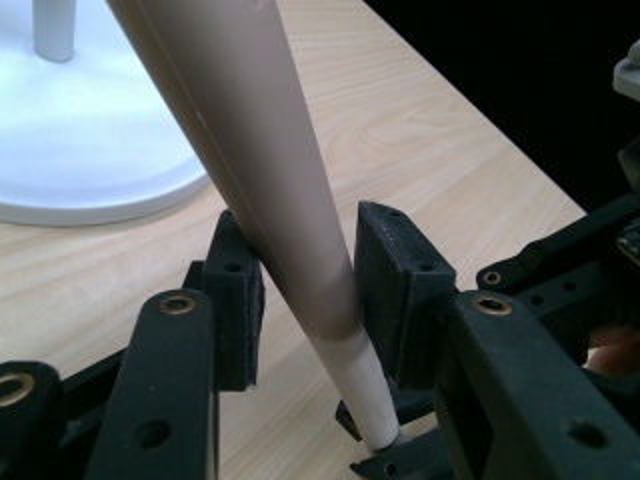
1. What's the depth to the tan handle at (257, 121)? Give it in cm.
6.6 cm
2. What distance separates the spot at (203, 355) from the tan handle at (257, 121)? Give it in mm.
36 mm
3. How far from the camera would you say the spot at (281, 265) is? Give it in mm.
88 mm
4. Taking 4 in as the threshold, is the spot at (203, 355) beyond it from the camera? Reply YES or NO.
NO
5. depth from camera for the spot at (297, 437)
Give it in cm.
17.6 cm
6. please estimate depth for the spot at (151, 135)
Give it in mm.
216 mm
